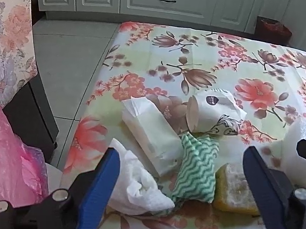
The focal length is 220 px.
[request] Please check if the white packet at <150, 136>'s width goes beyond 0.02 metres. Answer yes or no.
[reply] Yes
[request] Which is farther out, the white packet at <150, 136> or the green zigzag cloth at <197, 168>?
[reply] white packet
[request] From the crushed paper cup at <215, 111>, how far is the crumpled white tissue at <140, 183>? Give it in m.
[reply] 0.113
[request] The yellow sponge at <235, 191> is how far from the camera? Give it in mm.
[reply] 193
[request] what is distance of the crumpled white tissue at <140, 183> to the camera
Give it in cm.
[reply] 17.8
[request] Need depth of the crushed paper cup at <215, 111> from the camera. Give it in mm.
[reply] 242
